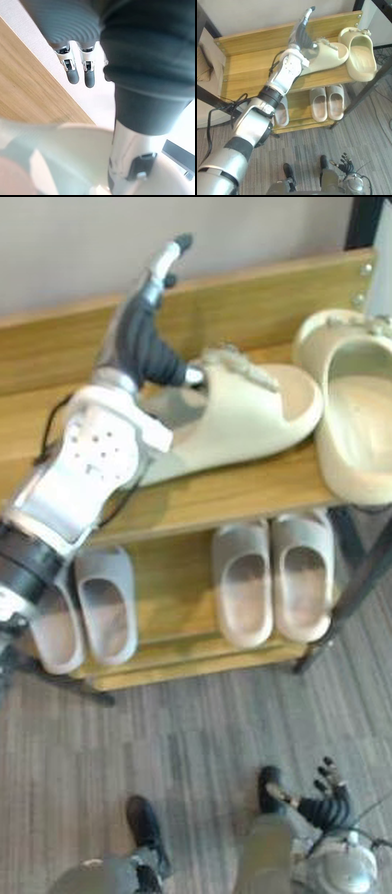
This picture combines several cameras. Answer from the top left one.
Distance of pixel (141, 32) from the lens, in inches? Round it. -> Pixel (141, 32) sits about 2 in away.
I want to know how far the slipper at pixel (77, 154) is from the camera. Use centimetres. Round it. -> Its depth is about 14 cm.
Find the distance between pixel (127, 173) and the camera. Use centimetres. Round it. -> 8 cm from the camera.
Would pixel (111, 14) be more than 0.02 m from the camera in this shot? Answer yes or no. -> Yes.
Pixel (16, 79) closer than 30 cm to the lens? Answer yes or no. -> Yes.
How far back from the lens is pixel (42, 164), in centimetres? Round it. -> Maybe 13 cm.
